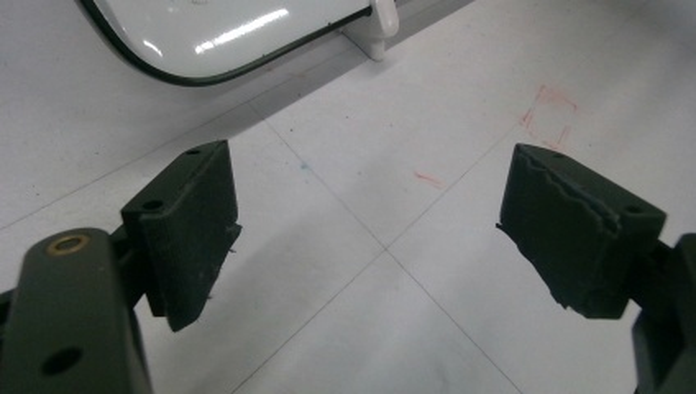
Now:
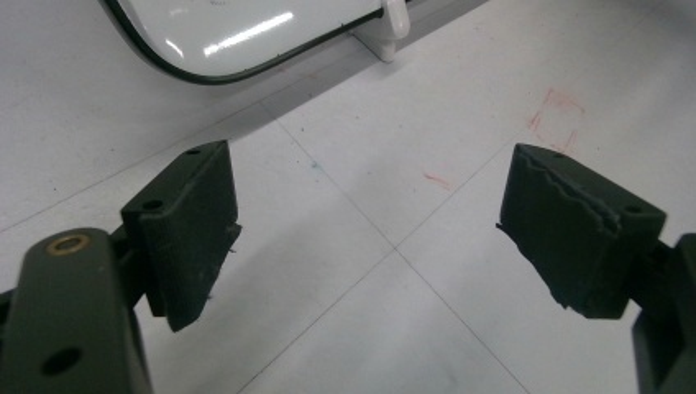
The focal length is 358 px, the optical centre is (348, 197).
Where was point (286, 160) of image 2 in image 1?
[275, 161]
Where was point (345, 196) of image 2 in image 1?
[335, 197]
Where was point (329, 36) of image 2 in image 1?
[316, 35]
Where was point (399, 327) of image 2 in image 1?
[391, 329]
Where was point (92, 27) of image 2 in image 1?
[75, 28]
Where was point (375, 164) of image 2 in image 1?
[365, 164]
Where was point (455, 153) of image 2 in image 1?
[446, 152]
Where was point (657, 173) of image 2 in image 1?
[649, 168]
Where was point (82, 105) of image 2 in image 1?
[66, 108]
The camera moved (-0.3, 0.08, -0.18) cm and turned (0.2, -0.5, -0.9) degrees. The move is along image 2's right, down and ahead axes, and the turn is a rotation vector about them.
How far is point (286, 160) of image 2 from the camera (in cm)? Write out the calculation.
In image 1: (275, 161)
Lens distortion: small
With the camera's turn undone = (275, 161) rotated by (-0.2, 0.5, 0.9) degrees = (279, 161)
Parallax in x = 279 - 286 = -7 px, too small to triangulate
Estimated depth: about 15.8 cm
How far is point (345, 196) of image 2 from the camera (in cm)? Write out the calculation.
In image 1: (335, 197)
Lens distortion: small
With the camera's turn undone = (335, 197) rotated by (-0.2, 0.5, 0.9) degrees = (338, 198)
Parallax in x = 338 - 345 = -7 px, too small to triangulate
Estimated depth: about 15.6 cm
